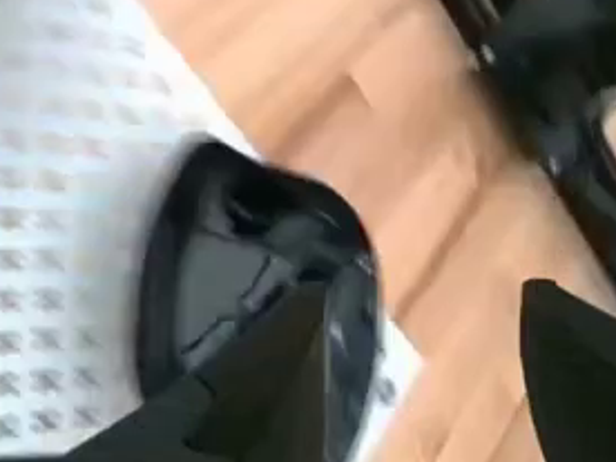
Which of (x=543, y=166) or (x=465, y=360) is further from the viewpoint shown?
(x=543, y=166)

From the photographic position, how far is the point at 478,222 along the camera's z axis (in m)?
0.531

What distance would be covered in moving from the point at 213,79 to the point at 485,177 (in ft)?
0.774

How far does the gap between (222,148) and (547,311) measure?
13.9 cm

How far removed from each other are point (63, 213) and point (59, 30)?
2.13 inches

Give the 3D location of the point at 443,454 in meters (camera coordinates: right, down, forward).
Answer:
(0.092, 0.150, 0.487)

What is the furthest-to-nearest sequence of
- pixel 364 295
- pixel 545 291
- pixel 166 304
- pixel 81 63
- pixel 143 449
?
1. pixel 364 295
2. pixel 81 63
3. pixel 166 304
4. pixel 545 291
5. pixel 143 449

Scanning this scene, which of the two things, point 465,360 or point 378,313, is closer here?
point 378,313

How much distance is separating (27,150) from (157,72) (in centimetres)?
4.8

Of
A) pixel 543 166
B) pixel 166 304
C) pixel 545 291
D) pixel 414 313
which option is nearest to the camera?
pixel 545 291

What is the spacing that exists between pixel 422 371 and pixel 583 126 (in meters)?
0.251

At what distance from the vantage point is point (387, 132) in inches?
18.98

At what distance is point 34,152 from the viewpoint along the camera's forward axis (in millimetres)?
211

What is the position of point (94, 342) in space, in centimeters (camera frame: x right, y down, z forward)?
(-6.2, 3.2, 21.8)

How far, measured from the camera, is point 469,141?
0.533m

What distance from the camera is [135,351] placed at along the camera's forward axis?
0.200m

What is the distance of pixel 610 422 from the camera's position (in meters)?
0.076

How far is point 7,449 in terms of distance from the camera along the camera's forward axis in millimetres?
202

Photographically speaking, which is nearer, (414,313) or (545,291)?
(545,291)

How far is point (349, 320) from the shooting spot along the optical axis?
0.778 feet

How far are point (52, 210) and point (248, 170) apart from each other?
5.7 cm

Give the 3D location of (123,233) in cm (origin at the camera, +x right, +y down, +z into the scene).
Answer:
(-5.5, 0.0, 22.5)

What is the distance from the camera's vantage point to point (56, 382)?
21.1 cm
